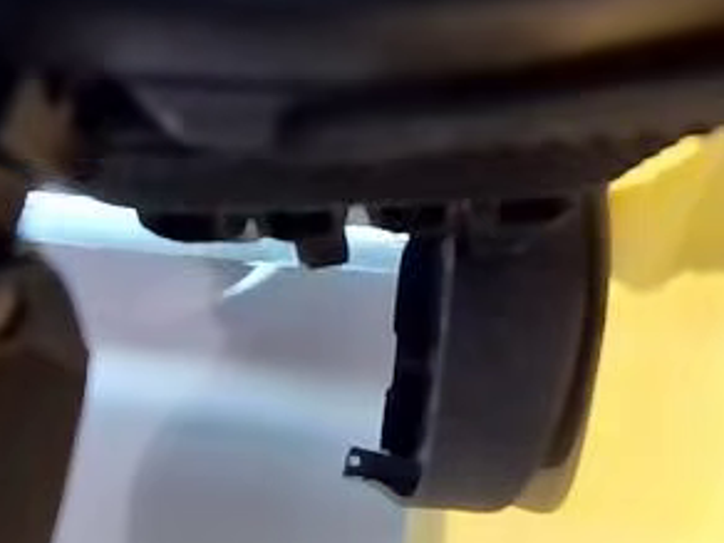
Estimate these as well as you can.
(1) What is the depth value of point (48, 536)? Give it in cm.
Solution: 7.0 cm
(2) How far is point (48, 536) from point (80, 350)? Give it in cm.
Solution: 1.9 cm
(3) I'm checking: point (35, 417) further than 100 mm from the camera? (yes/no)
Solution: No
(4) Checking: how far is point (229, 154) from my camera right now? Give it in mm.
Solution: 73 mm
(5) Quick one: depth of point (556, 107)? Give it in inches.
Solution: 2.5 in
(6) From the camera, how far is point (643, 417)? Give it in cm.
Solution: 18.3 cm
